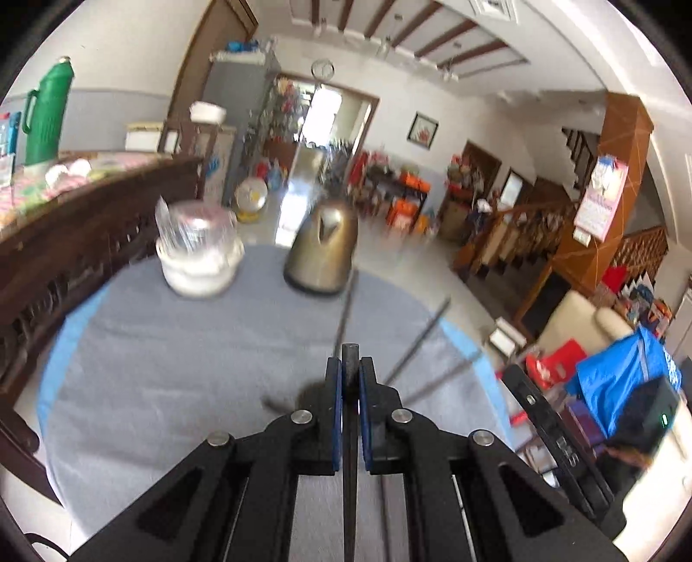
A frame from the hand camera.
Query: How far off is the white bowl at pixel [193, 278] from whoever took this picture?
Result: 16.5 inches.
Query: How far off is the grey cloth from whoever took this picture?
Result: 12.2 inches.
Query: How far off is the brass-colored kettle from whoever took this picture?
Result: 22.2 inches.
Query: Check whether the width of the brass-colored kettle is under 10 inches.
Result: Yes.
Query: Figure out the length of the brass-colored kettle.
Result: 8.3 inches.
